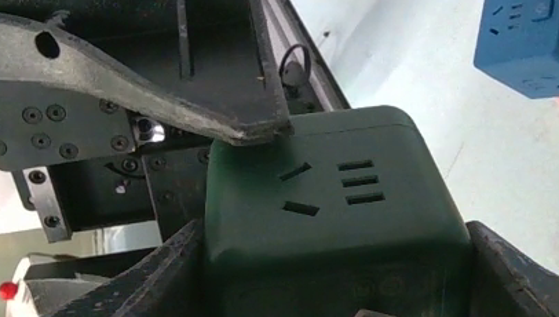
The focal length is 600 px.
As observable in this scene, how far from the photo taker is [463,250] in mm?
118

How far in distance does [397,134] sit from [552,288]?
0.206 ft

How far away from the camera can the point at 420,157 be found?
0.452 ft

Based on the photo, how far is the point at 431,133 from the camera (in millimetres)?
489

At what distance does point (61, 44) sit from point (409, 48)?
41.5 centimetres

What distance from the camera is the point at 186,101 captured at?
0.15m

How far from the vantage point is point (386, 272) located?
0.388ft

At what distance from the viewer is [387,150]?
141 millimetres

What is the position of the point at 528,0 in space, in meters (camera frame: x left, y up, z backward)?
(-0.144, 0.091, -0.329)

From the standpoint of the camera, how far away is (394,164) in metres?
0.14

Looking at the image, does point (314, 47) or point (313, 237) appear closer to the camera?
point (313, 237)

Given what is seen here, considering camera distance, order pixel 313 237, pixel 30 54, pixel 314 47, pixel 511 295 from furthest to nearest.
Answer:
1. pixel 314 47
2. pixel 30 54
3. pixel 313 237
4. pixel 511 295

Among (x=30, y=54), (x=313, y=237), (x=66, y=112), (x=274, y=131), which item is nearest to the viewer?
(x=313, y=237)

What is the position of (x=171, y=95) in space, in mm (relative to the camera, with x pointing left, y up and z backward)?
(27, 16, -153)

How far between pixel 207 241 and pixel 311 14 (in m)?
0.61

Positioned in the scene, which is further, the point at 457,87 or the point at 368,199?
the point at 457,87

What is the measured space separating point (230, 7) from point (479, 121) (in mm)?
307

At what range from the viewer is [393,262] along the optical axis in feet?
0.39

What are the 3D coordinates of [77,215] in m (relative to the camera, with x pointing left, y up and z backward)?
(0.079, -0.023, -0.244)

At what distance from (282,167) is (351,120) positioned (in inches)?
1.00

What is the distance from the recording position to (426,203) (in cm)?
12.4

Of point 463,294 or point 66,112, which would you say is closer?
point 463,294
